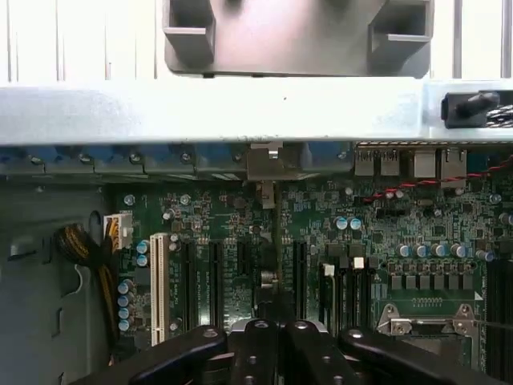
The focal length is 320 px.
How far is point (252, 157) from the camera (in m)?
0.125
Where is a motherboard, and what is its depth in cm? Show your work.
Position in the image: (399, 262)
Edge pixels: (119, 263), (499, 272)
Size in the image = √((499 - 119)² + (272 - 263)²) = 380 px
True size ≈ 28.0 cm
Depth = focal length × true size / size in the image = 320 × 28.0 / 380 = 23.6 cm
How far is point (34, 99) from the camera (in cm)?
8.3
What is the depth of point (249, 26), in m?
0.243
